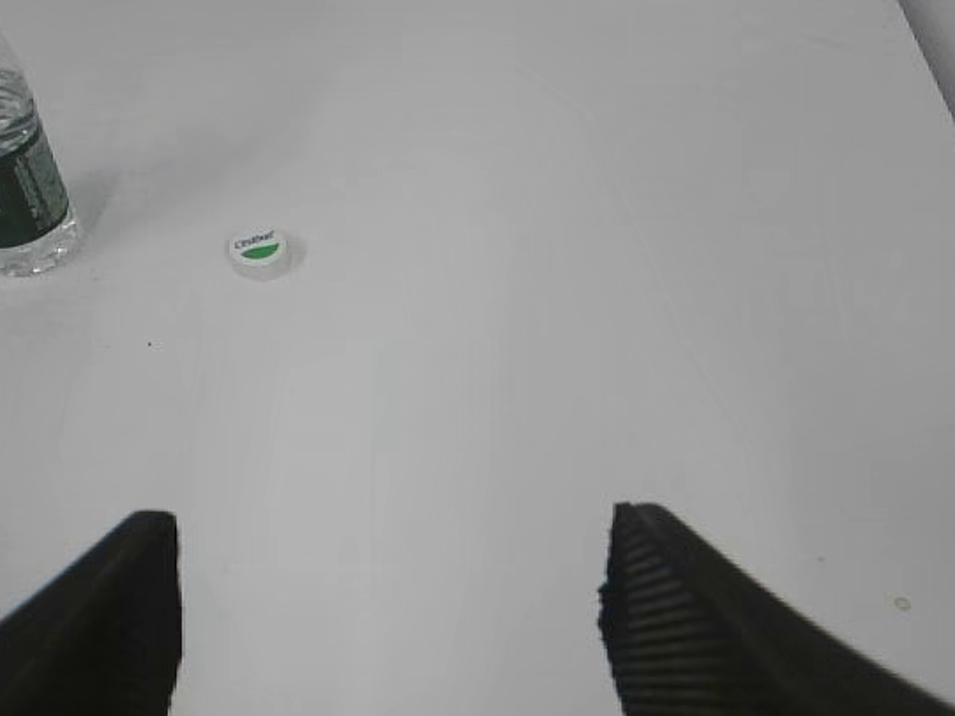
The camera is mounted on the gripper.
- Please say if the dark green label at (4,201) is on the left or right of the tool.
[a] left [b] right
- a
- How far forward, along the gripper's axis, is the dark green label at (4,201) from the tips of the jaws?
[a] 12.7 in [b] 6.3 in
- a
